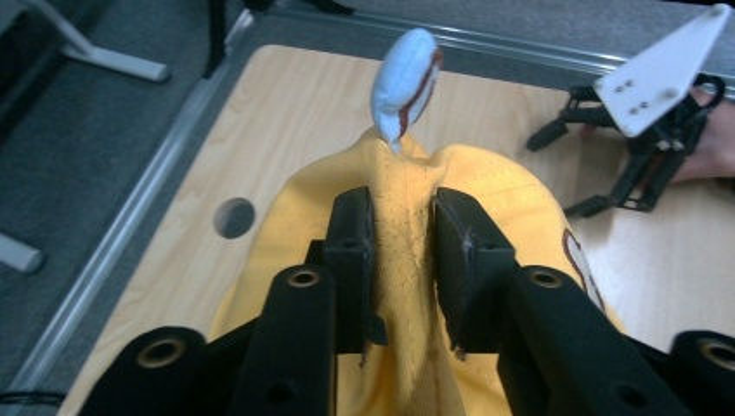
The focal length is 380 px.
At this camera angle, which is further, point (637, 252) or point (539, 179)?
point (539, 179)

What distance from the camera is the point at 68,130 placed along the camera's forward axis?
1308 mm

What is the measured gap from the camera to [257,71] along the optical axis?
503mm

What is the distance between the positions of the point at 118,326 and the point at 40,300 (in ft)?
3.18

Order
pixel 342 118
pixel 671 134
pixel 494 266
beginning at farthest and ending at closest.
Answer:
pixel 342 118 > pixel 671 134 > pixel 494 266

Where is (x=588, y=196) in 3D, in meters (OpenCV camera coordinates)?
(0.224, -0.012, 0.380)

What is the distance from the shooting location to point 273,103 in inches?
18.89

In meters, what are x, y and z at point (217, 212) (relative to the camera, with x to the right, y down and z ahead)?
(-0.172, 0.005, 0.431)

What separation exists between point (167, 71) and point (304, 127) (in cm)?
114.6

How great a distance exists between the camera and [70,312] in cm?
104.8

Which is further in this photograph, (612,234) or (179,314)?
(179,314)

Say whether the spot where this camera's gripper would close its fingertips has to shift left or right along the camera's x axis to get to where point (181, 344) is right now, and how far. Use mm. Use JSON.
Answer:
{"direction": "left", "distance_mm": 39}

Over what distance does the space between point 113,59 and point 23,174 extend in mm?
496

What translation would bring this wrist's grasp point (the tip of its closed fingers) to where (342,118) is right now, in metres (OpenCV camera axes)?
(-0.040, -0.116, 0.344)

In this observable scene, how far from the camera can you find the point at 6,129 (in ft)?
4.44

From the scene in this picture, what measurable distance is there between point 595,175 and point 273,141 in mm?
361

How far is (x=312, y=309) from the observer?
6.5cm

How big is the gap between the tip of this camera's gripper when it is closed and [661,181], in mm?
305

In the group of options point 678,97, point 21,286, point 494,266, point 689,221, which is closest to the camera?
point 494,266

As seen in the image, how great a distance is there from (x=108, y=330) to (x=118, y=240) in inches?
33.91

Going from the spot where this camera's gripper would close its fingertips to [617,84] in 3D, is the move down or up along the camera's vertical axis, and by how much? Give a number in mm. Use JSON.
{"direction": "up", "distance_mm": 103}

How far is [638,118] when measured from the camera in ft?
0.90

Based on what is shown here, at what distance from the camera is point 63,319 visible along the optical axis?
1041 mm

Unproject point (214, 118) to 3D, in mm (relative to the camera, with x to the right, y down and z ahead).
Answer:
(-508, -297, 1242)

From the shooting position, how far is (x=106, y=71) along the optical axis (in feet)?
4.58

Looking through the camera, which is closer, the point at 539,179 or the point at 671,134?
the point at 671,134

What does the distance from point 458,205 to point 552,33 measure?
1340mm
